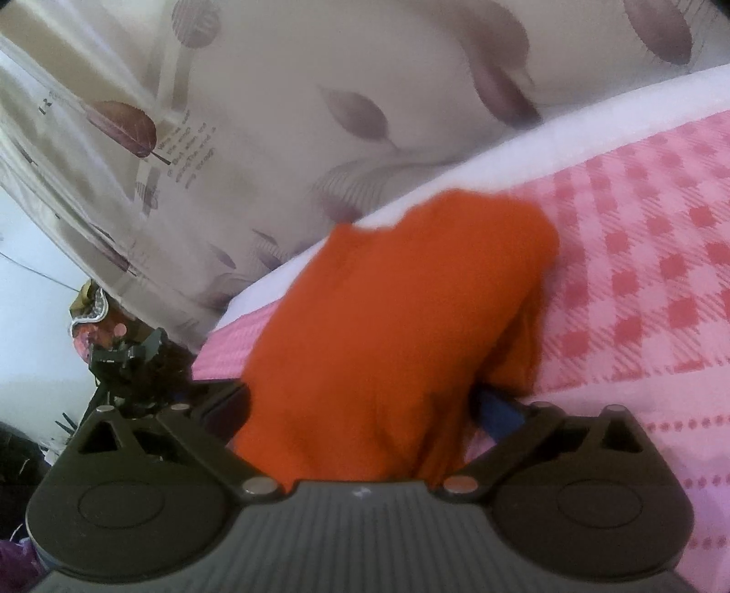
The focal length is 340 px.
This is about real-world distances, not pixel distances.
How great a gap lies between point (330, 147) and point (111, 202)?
606 mm

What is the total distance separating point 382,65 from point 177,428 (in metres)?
0.33

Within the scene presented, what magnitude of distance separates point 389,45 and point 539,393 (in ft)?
0.99

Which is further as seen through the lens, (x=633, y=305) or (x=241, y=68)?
(x=241, y=68)

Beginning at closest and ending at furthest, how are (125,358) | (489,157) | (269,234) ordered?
(125,358)
(489,157)
(269,234)

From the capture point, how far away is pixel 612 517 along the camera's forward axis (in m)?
0.04

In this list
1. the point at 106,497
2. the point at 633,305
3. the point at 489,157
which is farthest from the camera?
the point at 489,157

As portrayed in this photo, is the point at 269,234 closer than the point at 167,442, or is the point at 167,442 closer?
the point at 167,442

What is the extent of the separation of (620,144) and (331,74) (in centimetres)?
27.2

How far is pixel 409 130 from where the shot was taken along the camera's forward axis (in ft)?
1.04

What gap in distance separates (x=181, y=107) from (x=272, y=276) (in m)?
0.37

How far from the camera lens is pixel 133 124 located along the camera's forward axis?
0.35 m

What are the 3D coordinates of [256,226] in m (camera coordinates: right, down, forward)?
(-0.188, -0.133, 0.535)

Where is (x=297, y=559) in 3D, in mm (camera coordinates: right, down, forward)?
(-11, 38, 41)

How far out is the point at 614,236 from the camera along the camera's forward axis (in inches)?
5.76

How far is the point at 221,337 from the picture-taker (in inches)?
26.85

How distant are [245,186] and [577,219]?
1.457 feet

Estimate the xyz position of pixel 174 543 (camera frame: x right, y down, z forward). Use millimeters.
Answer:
(-32, 38, 39)

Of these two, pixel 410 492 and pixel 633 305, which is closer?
pixel 410 492

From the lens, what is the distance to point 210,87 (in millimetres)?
336

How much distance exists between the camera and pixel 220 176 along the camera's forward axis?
1.476ft

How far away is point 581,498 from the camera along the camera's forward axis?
0.158 feet

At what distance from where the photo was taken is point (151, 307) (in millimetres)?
1003
